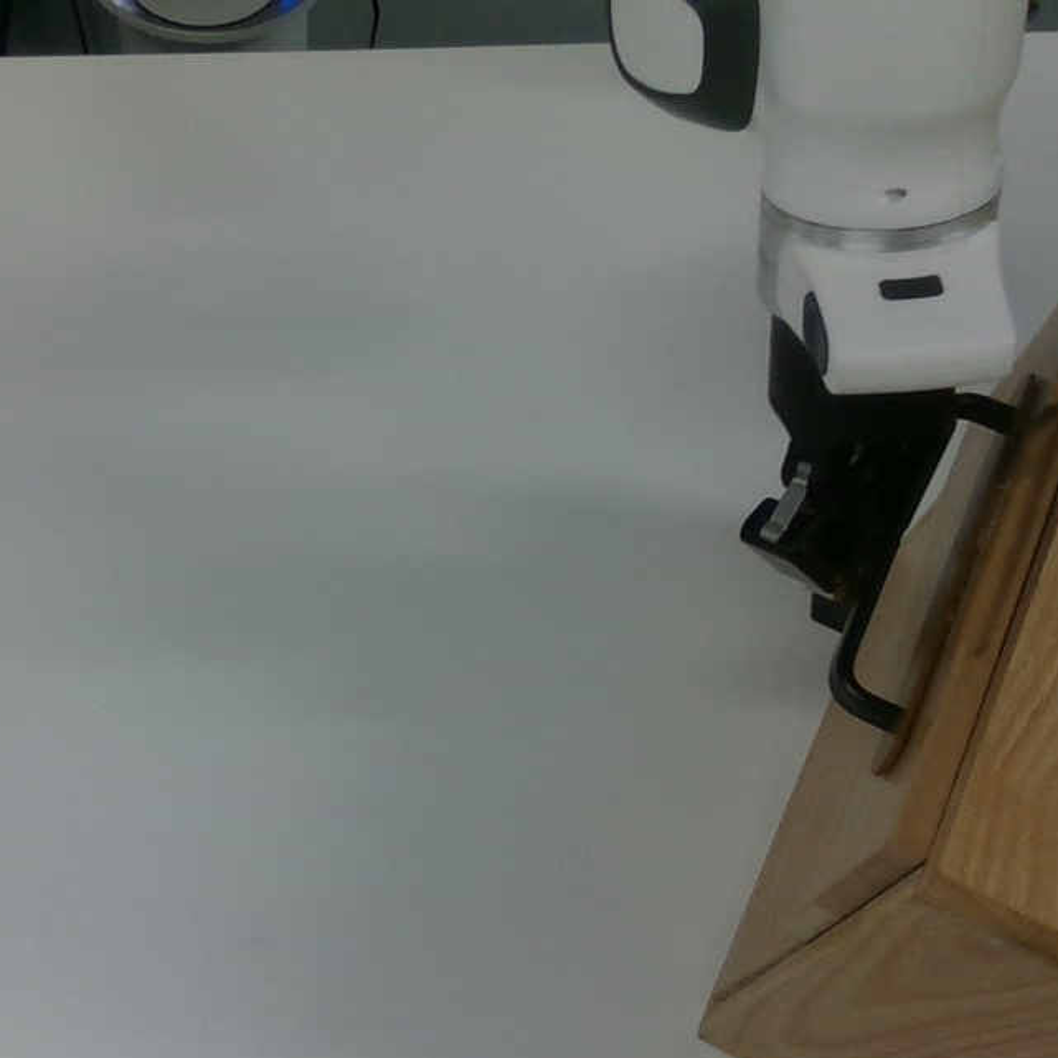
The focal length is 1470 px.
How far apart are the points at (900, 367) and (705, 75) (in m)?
0.136
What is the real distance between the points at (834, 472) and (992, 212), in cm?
12.1
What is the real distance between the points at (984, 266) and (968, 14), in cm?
9.0
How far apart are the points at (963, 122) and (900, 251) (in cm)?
4.8
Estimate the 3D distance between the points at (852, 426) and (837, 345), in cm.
8.4
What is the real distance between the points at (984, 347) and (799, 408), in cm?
10.2
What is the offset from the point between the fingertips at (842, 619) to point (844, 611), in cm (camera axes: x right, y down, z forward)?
-0.6, -0.4, -1.9
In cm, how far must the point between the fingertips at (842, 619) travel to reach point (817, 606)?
2.1
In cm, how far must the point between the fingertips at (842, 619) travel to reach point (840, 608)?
2.5
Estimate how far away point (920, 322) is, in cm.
52.2
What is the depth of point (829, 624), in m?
0.702
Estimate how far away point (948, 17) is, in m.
0.489
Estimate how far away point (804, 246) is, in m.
0.554
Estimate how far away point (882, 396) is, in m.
0.590
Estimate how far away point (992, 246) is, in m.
0.537
